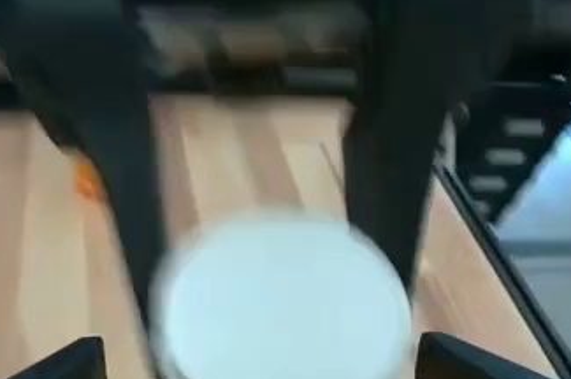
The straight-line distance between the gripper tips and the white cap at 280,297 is 0.02 m.
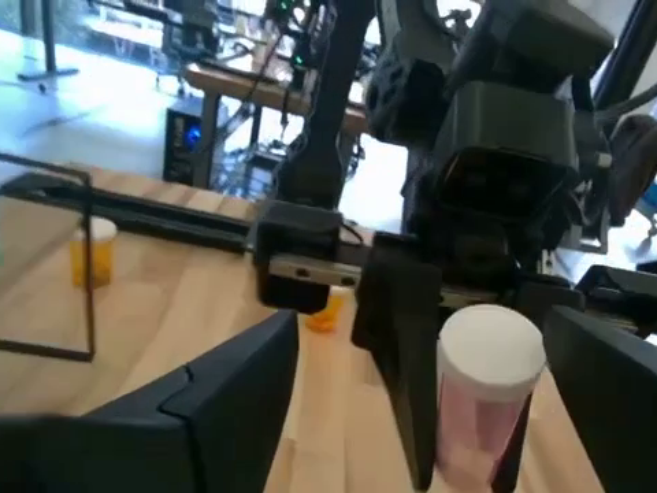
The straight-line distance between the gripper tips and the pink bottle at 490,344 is 0.02 m.
